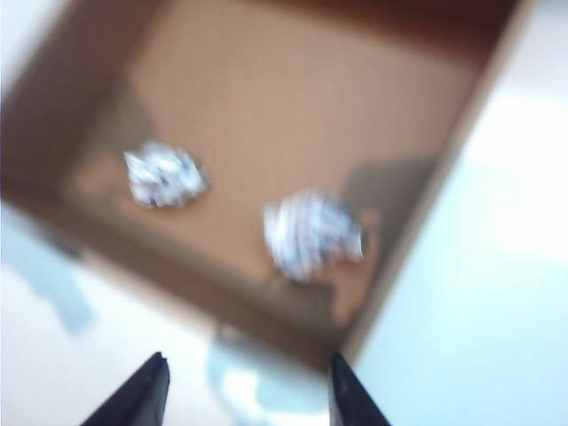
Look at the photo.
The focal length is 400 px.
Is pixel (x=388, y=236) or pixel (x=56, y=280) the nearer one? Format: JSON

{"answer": "pixel (x=388, y=236)"}

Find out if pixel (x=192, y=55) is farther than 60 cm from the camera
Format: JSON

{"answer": false}

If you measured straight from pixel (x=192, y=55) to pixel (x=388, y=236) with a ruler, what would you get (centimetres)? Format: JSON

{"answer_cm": 16.5}

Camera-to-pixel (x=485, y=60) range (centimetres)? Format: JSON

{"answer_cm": 21.4}

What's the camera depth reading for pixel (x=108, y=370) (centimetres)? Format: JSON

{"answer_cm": 22.4}

